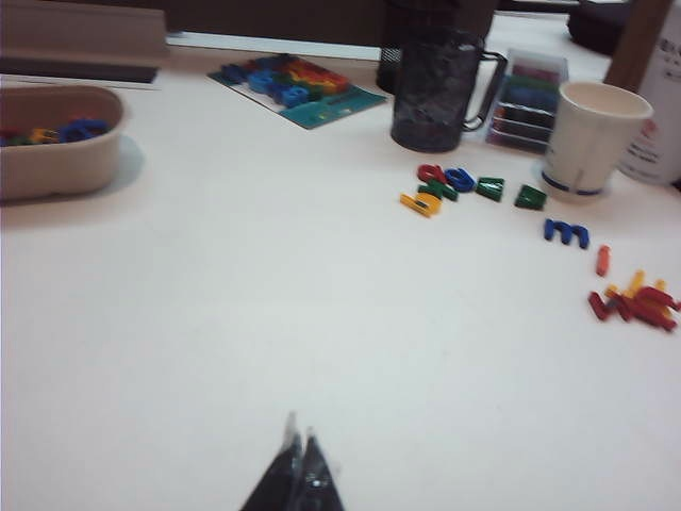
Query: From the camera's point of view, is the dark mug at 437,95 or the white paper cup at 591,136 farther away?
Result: dark mug
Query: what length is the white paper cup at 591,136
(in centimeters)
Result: 9.6
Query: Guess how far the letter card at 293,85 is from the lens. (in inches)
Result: 21.4
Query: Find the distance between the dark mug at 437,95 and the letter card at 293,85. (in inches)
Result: 7.2
